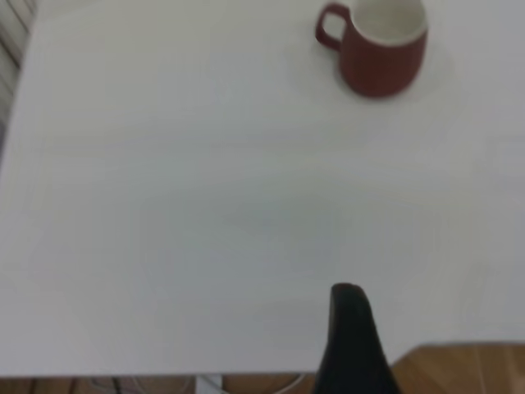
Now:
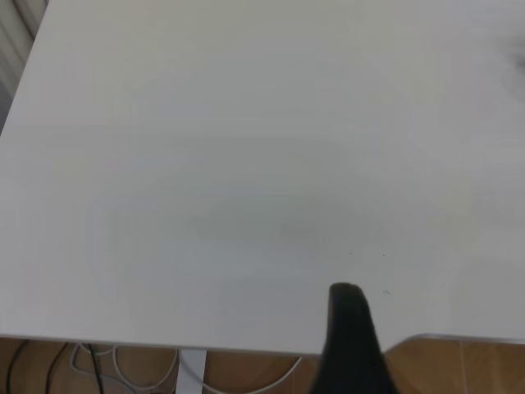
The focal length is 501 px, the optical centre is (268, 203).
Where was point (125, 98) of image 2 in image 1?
[117, 125]
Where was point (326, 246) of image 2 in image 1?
[328, 259]
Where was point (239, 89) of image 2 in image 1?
[228, 107]
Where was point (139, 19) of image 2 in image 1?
[123, 43]
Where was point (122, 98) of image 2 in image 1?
[113, 125]
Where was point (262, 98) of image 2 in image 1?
[252, 113]
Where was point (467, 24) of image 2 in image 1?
[451, 19]
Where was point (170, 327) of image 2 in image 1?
[179, 354]
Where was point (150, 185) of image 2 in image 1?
[148, 212]
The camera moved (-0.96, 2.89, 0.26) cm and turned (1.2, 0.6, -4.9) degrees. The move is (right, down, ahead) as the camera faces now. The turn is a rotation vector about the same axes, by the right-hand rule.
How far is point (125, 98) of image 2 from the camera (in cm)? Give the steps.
In image 1: (117, 125)
Lens distortion: small
Without the rotation = (117, 125) rotated by (-1.2, -0.6, 4.9) degrees = (119, 123)
Parallax in y = 123 - 98 = 25 px
Pixels from centre = 123 - 203 = -80 px
Depth = (focal length * move down - pixels from centre * move ahead) / parallax = (501 * 2.89 - (-80) * 0.26) / 25 = (1447.89 - (-20.8)) / 25 = 1468.69 / 25 = 58.7 cm
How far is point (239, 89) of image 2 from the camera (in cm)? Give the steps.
In image 1: (228, 107)
Lens distortion: small
Without the rotation = (228, 107) rotated by (-1.2, -0.6, 4.9) degrees = (231, 114)
Parallax in y = 114 - 89 = 25 px
Pixels from centre = 114 - 203 = -89 px
Depth = (focal length * move down - pixels from centre * move ahead) / parallax = (501 * 2.89 - (-89) * 0.26) / 25 = (1447.89 - (-23.14)) / 25 = 1471.03 / 25 = 58.8 cm
